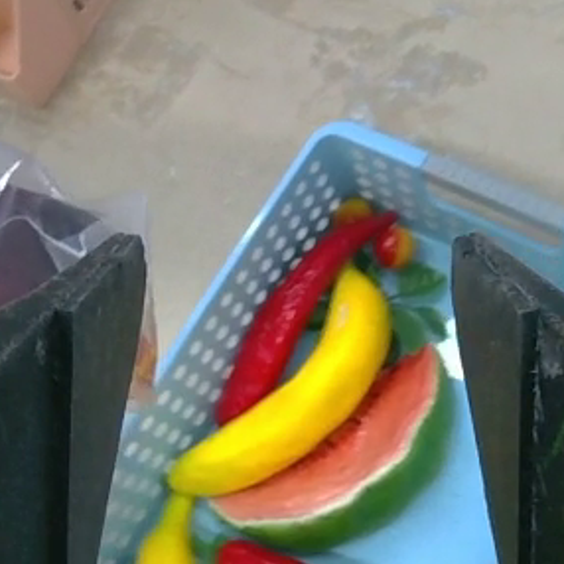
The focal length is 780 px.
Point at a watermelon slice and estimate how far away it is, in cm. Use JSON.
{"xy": [357, 482], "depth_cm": 38.0}
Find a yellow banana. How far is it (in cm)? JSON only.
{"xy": [282, 428], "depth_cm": 40.2}
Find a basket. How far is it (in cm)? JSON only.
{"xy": [436, 547], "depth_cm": 39.6}
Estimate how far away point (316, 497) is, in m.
0.384
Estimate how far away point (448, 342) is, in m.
0.445
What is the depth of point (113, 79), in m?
0.603
